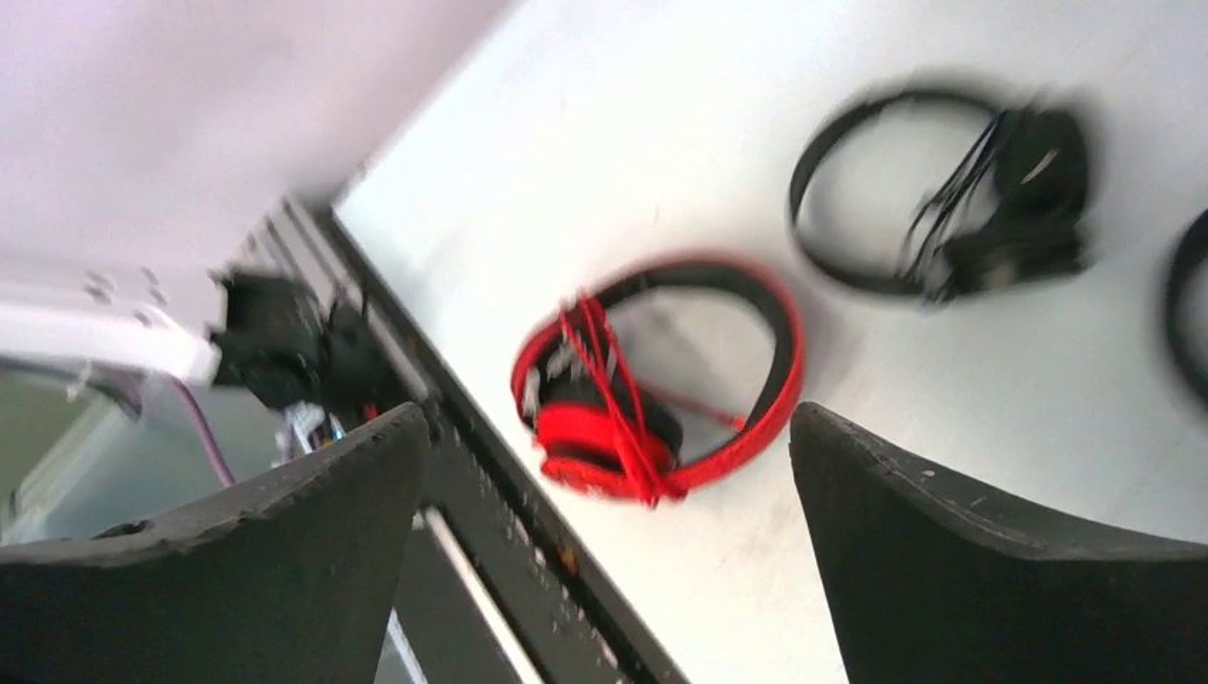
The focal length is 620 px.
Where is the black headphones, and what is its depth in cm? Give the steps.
Position in the image: (1029, 148)
Edge pixels: (790, 183), (1086, 203)
Size in pixels = sqrt((1086 - 790)^2 + (203 - 183)^2) = 297 px
Actual size: about 16.7 cm
Distance from the camera = focal length * actual size / size in pixels = 620 * 16.7 / 297 = 34.9 cm
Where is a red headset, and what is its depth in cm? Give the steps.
Position in the image: (601, 421)
Edge pixels: (537, 443), (799, 312)
Size in pixels = sqrt((799 - 537)^2 + (443 - 312)^2) = 293 px
Actual size: about 17.9 cm
Distance from the camera = focal length * actual size / size in pixels = 620 * 17.9 / 293 = 37.9 cm
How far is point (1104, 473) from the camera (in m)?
0.311
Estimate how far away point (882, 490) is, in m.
0.097
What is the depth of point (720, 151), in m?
0.489
